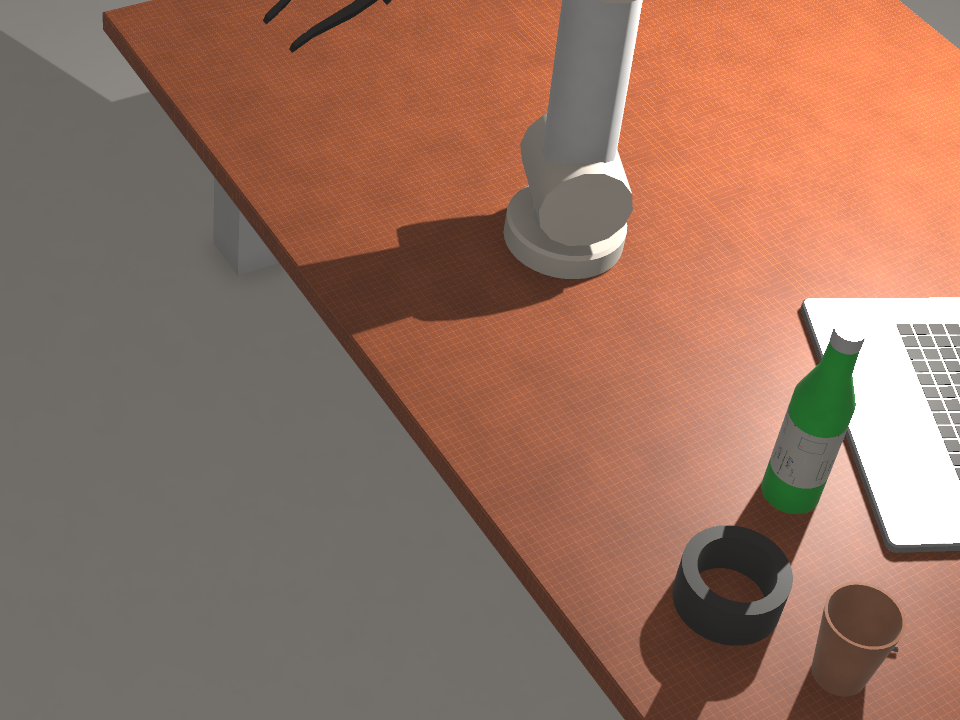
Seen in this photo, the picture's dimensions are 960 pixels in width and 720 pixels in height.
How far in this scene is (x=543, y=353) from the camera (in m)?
1.89

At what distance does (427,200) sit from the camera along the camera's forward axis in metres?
2.05

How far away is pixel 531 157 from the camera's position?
76.73 inches

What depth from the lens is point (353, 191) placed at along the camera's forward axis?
2.04m

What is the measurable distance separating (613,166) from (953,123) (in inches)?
23.35

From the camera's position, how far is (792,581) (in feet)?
5.43

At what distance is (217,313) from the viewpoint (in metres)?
3.10

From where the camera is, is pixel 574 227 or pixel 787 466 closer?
pixel 787 466

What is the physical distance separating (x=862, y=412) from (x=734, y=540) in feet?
0.89

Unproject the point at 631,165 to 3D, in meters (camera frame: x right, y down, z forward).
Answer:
(0.182, -0.234, 2.134)

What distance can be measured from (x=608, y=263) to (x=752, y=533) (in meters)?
0.42

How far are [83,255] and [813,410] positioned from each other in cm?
181.5

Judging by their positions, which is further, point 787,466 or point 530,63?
point 530,63

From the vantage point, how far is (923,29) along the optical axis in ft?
7.92

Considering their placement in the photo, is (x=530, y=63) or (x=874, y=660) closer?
(x=874, y=660)

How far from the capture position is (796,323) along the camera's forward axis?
1973 mm

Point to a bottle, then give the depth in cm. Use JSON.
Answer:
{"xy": [815, 425], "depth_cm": 168.6}

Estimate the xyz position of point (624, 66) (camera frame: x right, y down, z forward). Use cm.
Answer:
(14.8, -30.0, 181.8)
